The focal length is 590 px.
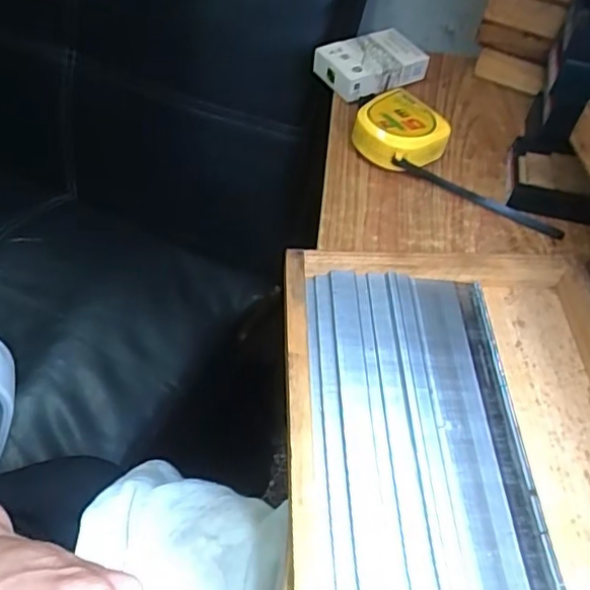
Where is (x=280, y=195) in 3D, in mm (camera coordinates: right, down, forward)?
(-21, -145, 849)

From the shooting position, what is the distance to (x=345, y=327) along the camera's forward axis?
0.359 m

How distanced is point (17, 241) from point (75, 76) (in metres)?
0.252

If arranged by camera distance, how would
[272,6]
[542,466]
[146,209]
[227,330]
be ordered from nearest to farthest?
1. [542,466]
2. [272,6]
3. [227,330]
4. [146,209]

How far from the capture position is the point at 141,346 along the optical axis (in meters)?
0.774

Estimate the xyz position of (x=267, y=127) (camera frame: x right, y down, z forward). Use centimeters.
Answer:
(-3.7, -22.2, 77.5)

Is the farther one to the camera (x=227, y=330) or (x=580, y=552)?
(x=227, y=330)

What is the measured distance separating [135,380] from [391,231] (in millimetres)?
445

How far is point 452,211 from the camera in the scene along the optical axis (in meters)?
0.446

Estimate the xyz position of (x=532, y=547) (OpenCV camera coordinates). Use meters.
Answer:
(0.119, 0.127, 0.295)

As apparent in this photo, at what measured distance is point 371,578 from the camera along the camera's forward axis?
0.892ft

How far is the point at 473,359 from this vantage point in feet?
1.179

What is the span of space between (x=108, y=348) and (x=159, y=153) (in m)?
0.318

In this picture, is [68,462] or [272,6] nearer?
[68,462]

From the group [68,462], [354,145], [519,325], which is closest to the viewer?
[519,325]

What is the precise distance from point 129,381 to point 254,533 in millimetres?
379

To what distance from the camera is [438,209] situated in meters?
0.447

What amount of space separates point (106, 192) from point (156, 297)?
0.728 ft

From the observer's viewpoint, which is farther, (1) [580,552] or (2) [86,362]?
(2) [86,362]

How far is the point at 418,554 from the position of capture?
281mm

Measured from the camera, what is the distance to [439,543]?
285 mm

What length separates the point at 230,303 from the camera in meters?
0.826

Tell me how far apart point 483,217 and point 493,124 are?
123mm
